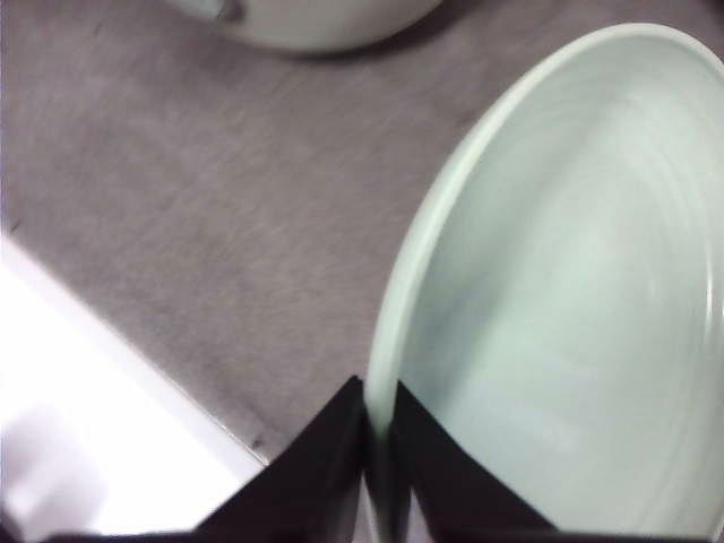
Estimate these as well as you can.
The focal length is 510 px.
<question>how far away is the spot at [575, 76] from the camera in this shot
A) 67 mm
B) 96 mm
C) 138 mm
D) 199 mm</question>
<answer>C) 138 mm</answer>
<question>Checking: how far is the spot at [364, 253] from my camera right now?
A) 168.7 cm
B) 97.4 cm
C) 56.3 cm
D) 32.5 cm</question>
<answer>D) 32.5 cm</answer>
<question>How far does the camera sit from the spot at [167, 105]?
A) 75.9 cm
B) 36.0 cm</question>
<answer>B) 36.0 cm</answer>
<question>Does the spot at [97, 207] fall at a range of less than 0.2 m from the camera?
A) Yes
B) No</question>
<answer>B) No</answer>
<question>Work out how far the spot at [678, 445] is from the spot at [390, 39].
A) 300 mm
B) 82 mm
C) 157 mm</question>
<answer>A) 300 mm</answer>
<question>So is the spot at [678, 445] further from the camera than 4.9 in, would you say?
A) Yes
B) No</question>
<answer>A) Yes</answer>
